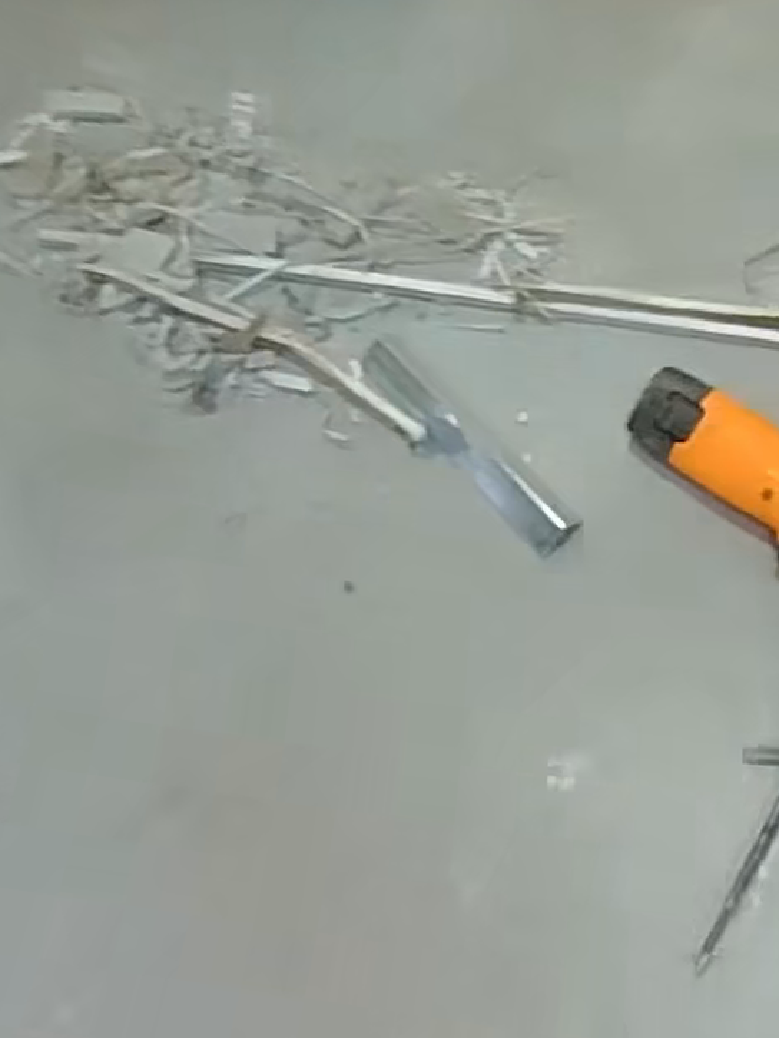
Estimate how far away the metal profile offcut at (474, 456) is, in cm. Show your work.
Edges: (362, 361), (568, 541)
True size ≈ 16.8 cm
Size in pixels = sqrt((568 - 362)^2 + (541 - 361)^2) = 274 px
Focal length ≈ 1080 px
Depth = focal length * true size / size in pixels = 1080 * 16.8 / 274 = 66.2 cm
